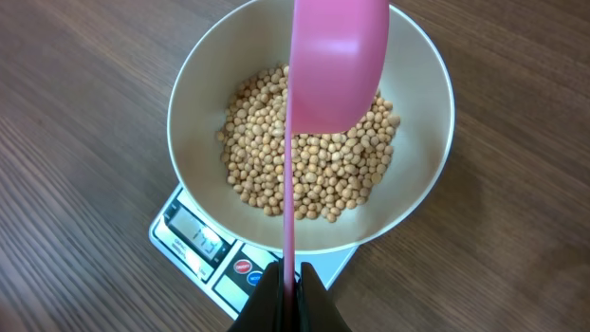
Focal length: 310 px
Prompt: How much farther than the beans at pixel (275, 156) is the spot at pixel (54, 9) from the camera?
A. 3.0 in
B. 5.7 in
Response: B

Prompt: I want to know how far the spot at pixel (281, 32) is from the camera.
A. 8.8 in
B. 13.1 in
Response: A

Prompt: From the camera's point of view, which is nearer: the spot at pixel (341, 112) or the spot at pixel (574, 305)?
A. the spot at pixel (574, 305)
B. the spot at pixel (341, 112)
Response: B

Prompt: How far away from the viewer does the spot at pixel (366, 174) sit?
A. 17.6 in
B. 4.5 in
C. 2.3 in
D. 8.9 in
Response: D

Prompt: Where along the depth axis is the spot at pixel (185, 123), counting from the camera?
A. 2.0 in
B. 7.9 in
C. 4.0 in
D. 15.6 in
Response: B

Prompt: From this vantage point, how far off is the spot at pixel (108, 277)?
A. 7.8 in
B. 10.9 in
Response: B

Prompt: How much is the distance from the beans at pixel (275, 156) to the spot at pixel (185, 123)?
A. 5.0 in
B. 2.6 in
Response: B

